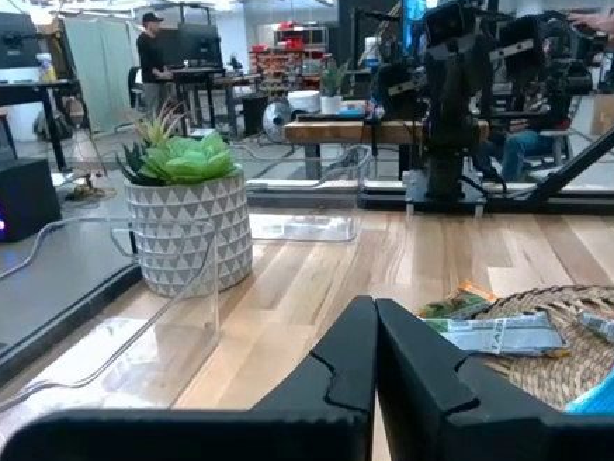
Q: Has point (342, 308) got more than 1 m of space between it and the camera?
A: No.
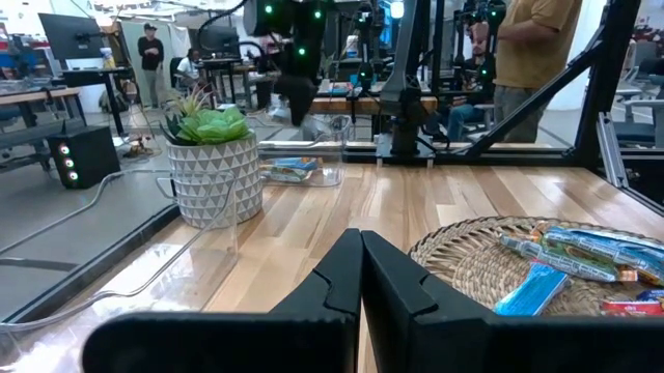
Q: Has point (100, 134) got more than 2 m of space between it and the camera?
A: Yes.
